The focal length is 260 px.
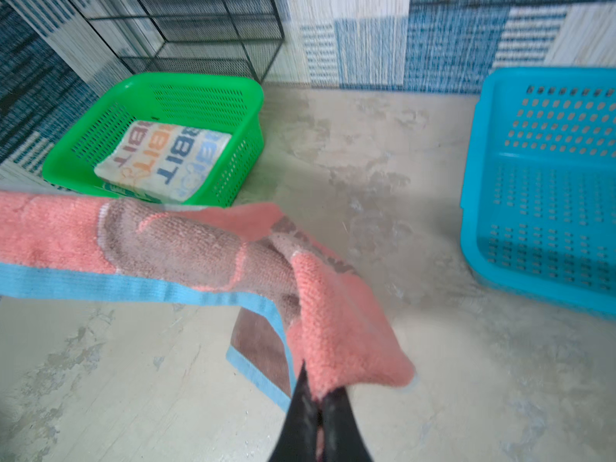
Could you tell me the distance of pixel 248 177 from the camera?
0.48 m

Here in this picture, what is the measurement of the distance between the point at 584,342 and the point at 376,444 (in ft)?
0.77

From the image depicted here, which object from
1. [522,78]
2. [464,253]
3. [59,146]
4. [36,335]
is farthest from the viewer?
[59,146]

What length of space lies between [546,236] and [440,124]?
21.9 centimetres

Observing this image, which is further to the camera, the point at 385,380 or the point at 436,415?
the point at 436,415

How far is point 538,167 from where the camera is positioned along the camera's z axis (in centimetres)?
34.3

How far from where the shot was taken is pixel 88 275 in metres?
0.13

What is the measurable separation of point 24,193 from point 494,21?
55.3 centimetres

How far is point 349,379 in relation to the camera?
78mm

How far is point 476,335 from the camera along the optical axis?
0.922 ft

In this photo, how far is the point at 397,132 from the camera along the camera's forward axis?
437 millimetres

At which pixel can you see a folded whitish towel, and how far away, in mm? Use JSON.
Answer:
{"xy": [164, 160], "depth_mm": 469}

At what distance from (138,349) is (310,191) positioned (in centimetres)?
32.8

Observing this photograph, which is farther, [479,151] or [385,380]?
[479,151]

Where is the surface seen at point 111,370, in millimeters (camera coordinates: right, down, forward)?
(-271, 180, 373)

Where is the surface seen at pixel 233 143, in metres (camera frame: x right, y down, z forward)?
(-0.106, -0.116, 0.373)

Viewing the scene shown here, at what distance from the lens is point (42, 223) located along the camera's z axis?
4.73 inches

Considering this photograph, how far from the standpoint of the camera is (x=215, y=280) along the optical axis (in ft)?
0.39
